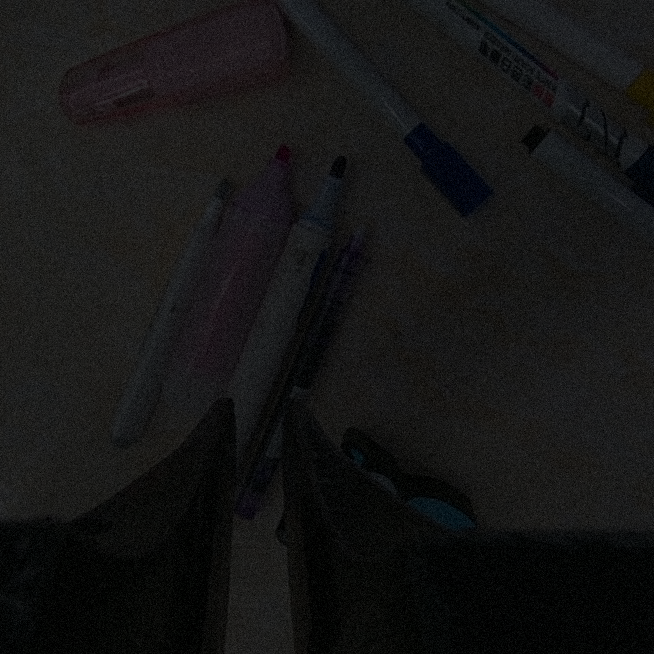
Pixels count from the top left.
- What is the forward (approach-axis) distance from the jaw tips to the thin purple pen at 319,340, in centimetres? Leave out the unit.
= 5.3
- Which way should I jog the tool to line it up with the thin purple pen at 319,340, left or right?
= right
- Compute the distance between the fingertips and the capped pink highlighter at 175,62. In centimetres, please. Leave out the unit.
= 12.7
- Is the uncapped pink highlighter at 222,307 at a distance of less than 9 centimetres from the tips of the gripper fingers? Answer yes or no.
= Yes.
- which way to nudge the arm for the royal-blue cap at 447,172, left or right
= right
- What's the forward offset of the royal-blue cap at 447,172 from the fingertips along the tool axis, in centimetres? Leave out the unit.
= 8.1
